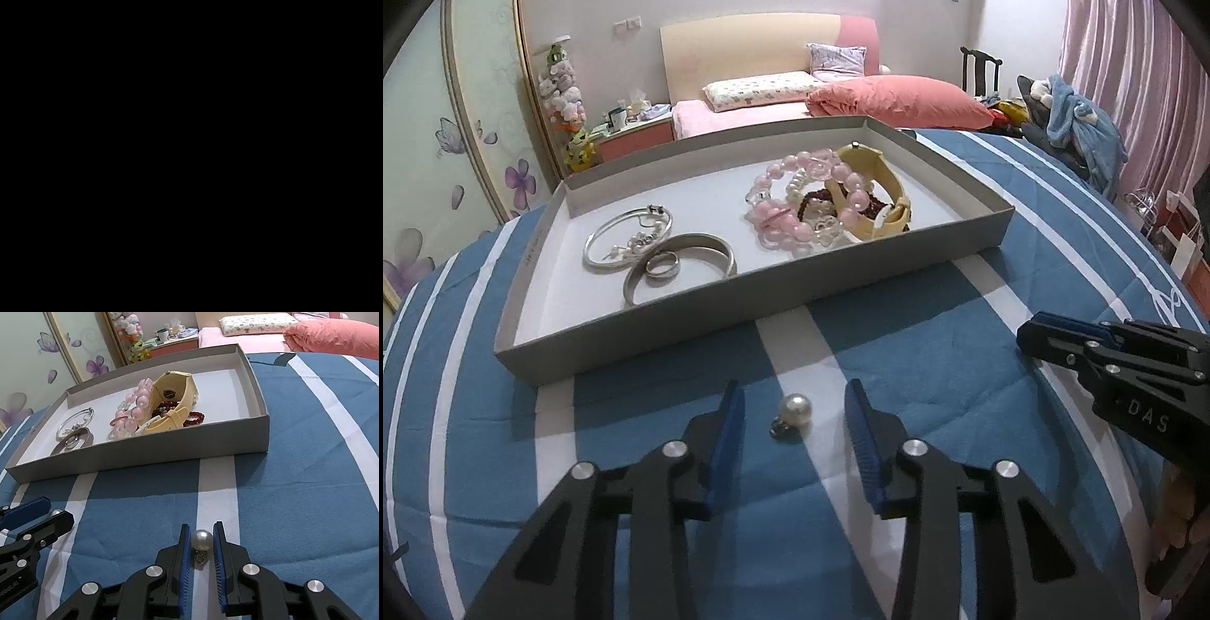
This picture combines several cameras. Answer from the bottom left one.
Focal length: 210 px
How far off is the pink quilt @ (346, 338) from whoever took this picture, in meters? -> ~0.673 m
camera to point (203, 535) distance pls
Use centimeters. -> ~11.6 cm
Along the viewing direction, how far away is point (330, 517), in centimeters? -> ~11.1 cm
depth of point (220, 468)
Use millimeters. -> ~160 mm
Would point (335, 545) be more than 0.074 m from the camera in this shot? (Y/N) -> Y
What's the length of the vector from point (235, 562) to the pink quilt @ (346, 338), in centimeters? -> ~116.8 cm
